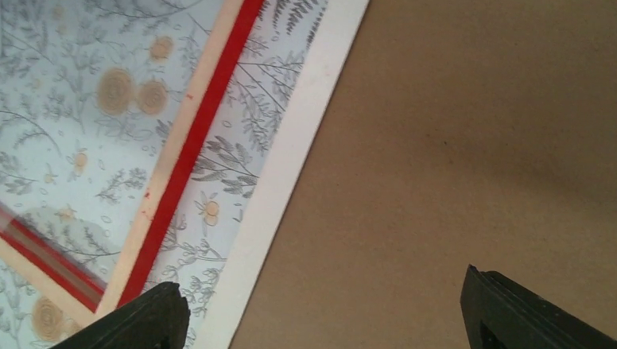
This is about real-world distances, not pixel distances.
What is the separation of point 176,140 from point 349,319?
0.163m

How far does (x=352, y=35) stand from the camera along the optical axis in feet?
0.704

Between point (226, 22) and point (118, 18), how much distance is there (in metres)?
0.124

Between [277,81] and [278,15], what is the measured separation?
0.047 metres

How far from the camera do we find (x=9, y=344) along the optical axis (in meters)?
0.310

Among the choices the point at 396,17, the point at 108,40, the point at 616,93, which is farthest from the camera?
the point at 108,40

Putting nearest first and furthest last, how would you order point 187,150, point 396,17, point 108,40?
point 396,17
point 187,150
point 108,40

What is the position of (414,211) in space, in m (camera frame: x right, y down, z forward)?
(0.062, 0.021, 0.197)

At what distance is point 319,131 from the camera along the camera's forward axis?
8.63 inches

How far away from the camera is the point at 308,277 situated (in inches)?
8.48

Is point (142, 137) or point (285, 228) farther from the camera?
point (142, 137)

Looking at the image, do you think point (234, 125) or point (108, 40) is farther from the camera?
point (108, 40)

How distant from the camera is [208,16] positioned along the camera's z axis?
25.8 centimetres

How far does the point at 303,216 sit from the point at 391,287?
0.225 feet

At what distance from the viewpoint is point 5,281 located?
318mm

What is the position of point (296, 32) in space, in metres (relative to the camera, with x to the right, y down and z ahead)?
(-0.008, -0.096, 0.233)

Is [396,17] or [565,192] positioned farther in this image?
[396,17]

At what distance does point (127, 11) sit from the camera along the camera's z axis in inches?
11.27

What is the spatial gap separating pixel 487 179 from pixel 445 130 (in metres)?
0.035

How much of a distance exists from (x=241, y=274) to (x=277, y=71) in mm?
141

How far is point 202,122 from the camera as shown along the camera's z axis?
24.1 centimetres

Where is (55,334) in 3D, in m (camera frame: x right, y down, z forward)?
(-0.215, 0.136, 0.292)

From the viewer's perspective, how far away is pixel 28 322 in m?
0.304
